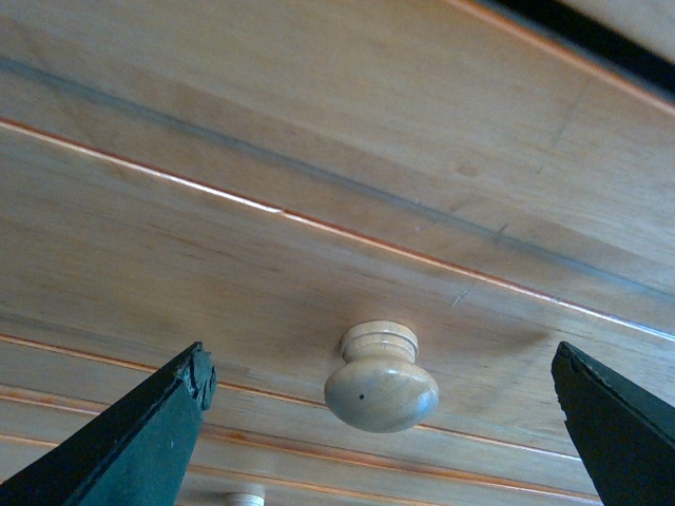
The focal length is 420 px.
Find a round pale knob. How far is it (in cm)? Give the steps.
Location: (382, 378)
Endpoints: (352, 326), (397, 431)
Size in pixels = sqrt((397 - 352)^2 + (431 - 326)^2) = 114 px
True size ≈ 2.5 cm
Depth = focal length * true size / size in pixels = 420 * 2.5 / 114 = 9.2 cm
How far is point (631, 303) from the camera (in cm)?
9.0
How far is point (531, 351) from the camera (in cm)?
10.5
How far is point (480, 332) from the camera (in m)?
0.099
